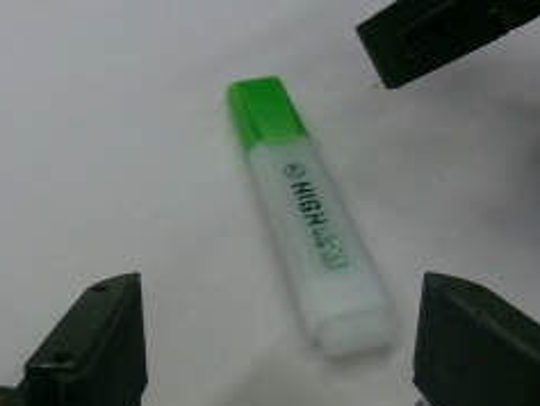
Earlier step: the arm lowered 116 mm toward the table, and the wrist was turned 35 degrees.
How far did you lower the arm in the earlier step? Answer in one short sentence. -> I lowered the arm 116 mm.
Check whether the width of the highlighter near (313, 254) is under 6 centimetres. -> yes
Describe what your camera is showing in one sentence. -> A highlighter with a green cap and a whitish body lies on a pale surface, with dark gripper fingers at the lower corners and part of a black object at the upper right.
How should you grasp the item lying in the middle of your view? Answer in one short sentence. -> Grip it gently across the narrow width of its body, near the middle, rather than by the cap.
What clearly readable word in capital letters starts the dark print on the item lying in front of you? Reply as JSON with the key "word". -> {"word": "HIGH"}
